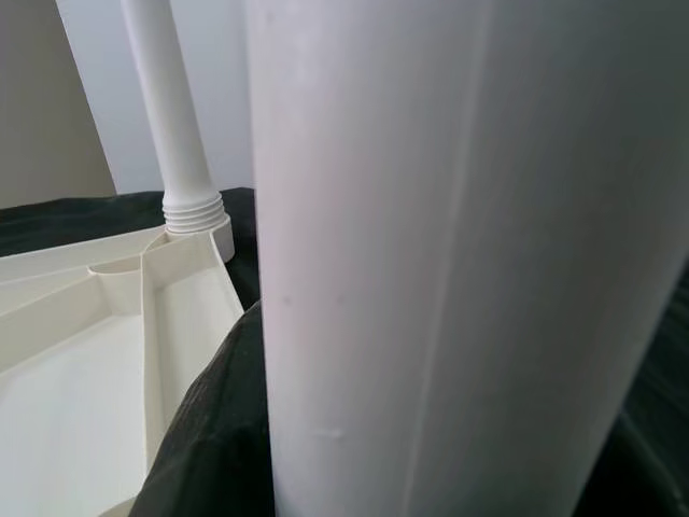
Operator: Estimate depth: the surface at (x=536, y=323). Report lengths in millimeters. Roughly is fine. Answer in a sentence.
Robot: From the lens, the surface at (x=536, y=323) is about 49 mm away.
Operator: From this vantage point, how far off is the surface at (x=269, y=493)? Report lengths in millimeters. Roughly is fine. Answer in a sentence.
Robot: The z-distance from the camera to the surface at (x=269, y=493) is 61 mm.
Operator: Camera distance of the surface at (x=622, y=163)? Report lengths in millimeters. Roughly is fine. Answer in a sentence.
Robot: Seen from the camera, the surface at (x=622, y=163) lies at a depth of 42 mm.
